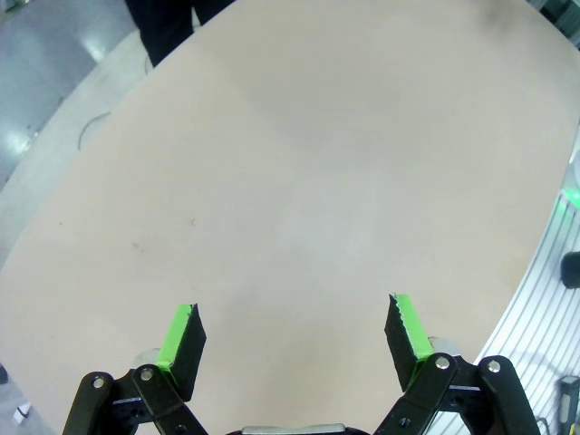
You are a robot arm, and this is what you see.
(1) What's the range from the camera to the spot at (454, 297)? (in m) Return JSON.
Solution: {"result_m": 0.370}
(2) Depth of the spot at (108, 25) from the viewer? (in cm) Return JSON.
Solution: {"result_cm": 142.1}
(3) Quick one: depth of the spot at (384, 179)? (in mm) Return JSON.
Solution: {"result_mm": 398}
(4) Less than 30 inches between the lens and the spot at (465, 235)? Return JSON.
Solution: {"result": true}
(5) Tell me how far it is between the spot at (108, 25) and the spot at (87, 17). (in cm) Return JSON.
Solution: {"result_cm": 14.4}
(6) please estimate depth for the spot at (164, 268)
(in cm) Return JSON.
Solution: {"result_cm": 37.3}
